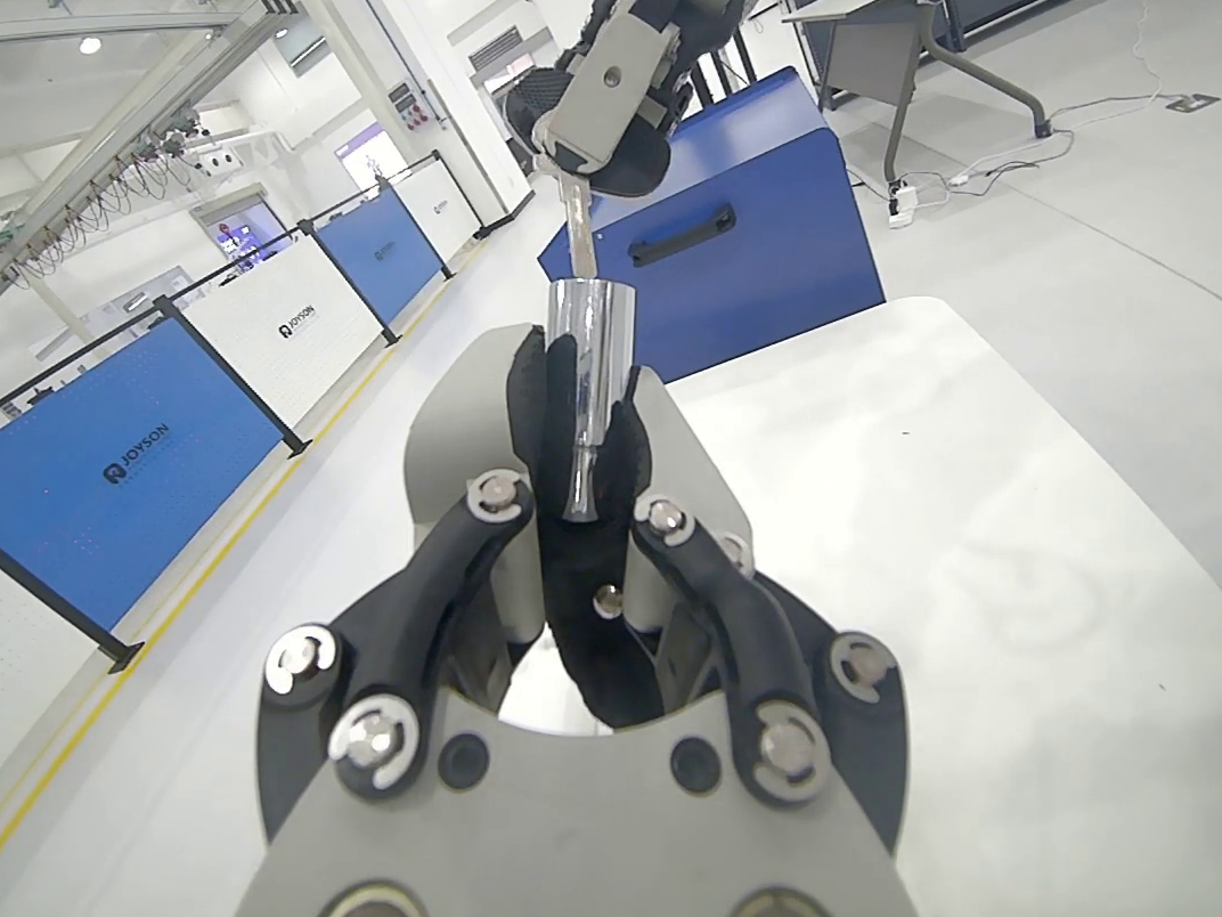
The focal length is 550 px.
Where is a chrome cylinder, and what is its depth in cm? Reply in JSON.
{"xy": [586, 308], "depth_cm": 12.4}
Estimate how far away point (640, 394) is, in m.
0.121
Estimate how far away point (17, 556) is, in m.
2.173
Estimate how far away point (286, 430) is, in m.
3.473
